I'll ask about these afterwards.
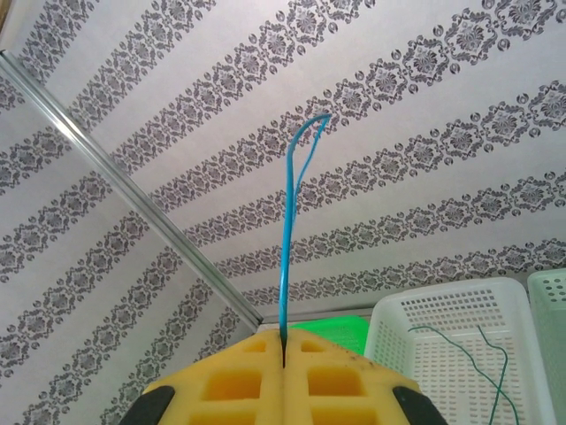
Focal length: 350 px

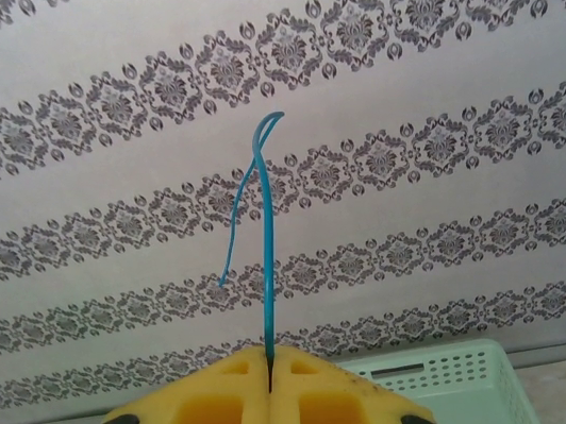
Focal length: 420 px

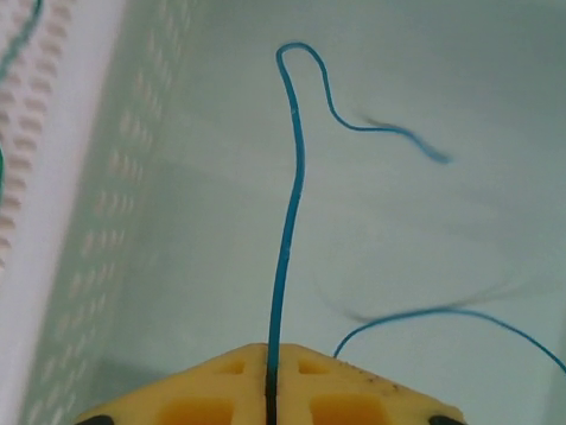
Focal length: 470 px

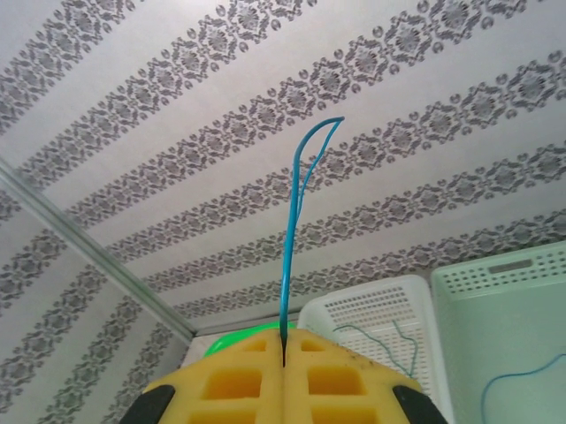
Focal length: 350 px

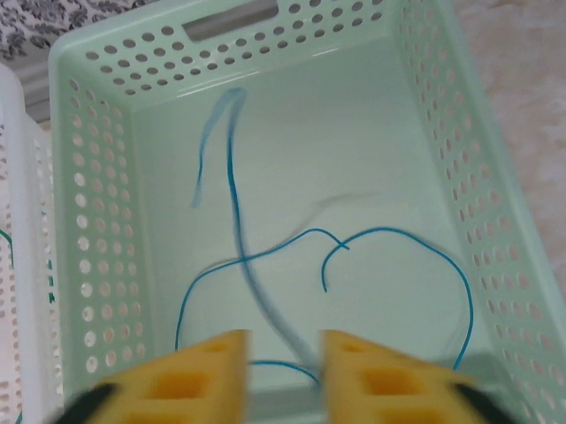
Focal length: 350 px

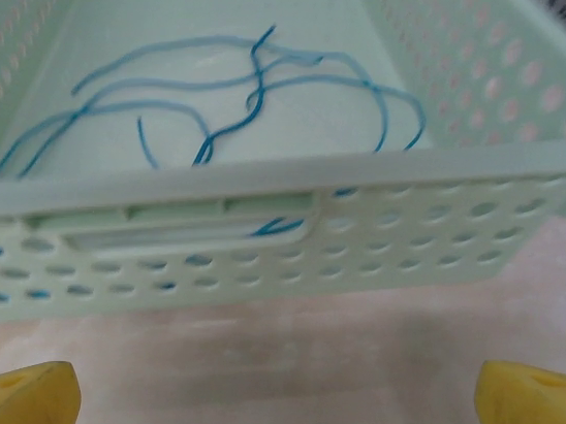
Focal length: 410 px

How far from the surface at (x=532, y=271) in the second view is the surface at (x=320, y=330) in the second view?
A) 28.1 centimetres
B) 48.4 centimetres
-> A
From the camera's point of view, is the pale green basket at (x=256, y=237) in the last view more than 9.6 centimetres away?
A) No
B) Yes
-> B
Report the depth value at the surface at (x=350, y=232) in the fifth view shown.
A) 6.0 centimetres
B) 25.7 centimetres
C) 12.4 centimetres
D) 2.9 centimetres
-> B
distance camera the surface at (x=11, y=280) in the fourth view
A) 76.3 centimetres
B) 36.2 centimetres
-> A
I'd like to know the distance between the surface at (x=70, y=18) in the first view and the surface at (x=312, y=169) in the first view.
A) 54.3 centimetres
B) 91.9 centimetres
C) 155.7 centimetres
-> A
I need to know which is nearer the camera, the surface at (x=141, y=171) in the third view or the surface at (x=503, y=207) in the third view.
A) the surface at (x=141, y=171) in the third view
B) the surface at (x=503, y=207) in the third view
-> A
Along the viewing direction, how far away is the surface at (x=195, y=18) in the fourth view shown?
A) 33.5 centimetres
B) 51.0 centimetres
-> B
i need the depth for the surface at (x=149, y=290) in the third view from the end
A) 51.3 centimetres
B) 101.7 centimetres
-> B
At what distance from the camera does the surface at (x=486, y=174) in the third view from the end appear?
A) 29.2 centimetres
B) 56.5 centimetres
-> B
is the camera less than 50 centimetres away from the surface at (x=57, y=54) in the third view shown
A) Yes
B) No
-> A
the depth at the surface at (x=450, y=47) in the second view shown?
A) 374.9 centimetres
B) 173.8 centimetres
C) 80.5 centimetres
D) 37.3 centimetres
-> D
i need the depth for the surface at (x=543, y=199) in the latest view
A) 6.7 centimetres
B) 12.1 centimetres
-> B
